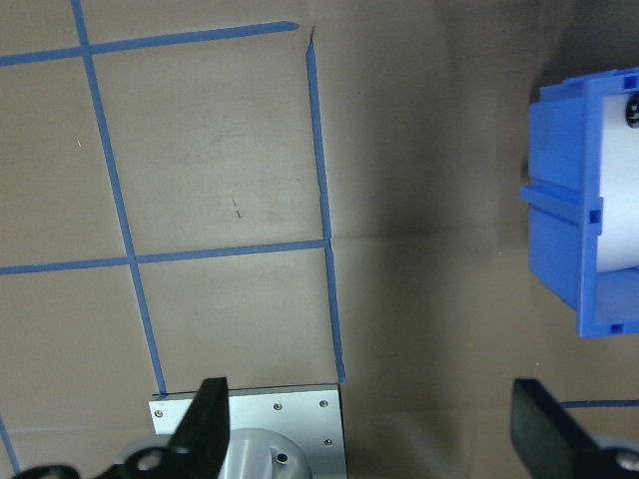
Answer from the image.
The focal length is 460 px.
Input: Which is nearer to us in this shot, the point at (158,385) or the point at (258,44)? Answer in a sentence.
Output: The point at (258,44) is the nearer one.
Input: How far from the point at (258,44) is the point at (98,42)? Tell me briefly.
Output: Close to 17.2 cm.
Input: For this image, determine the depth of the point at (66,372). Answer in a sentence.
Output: The camera is 61.3 cm from the point at (66,372).
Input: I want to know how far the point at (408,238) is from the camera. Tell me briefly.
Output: 53.8 cm or so.
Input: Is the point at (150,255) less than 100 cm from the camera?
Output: Yes.
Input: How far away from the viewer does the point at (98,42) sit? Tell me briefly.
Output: Depth: 49.2 cm.
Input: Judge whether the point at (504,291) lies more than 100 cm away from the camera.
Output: No.
